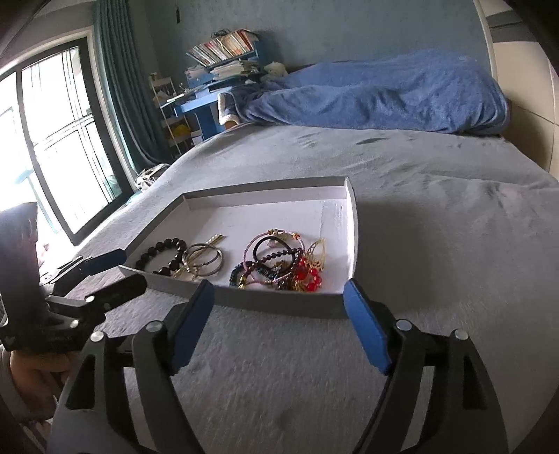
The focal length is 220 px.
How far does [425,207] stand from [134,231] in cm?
51.5

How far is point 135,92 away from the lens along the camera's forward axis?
4.556 ft

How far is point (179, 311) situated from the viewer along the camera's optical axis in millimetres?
79

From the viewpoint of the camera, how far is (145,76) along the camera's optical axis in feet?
4.62

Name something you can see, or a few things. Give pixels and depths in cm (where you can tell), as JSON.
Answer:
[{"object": "blue blanket", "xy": [377, 97], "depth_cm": 68.0}, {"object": "black bead bracelet", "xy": [156, 258]}, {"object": "window", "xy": [53, 146]}, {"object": "shallow grey tray", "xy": [279, 307], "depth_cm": 16.6}]

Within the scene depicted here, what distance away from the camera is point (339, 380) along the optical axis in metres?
0.12

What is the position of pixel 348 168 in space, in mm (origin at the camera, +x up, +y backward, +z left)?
(120, -396, -140)

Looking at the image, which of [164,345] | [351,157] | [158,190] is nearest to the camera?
[164,345]

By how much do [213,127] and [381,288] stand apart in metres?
2.10

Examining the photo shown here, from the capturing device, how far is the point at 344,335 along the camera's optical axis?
0.15m

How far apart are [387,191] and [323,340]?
0.25 m

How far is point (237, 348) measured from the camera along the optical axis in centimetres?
15.5

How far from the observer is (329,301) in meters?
0.14

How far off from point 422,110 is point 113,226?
1.07 m

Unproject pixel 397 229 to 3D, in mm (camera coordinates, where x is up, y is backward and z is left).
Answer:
(0, -227, -142)

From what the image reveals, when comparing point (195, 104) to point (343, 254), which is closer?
point (343, 254)

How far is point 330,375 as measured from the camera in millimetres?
123

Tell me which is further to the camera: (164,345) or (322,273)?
(322,273)
